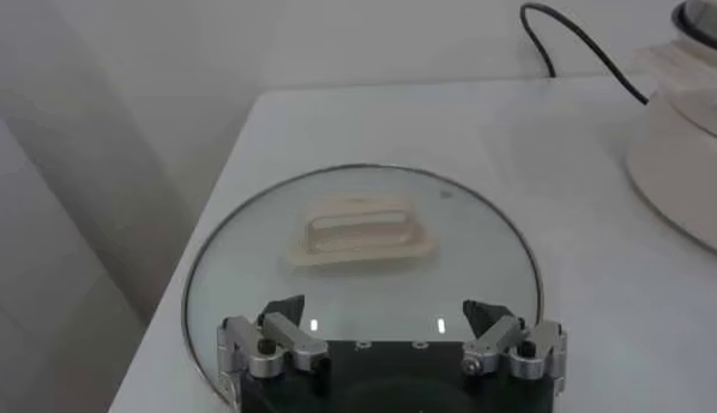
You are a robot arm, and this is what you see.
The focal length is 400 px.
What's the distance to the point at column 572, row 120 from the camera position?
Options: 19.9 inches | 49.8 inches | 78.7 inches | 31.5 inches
19.9 inches
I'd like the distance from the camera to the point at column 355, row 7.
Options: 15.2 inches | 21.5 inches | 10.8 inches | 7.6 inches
21.5 inches
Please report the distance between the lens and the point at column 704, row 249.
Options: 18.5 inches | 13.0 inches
13.0 inches
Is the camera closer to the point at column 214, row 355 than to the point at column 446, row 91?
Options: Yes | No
Yes
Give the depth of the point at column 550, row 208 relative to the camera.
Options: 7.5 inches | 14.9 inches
14.9 inches
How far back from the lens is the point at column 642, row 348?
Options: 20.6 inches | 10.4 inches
10.4 inches
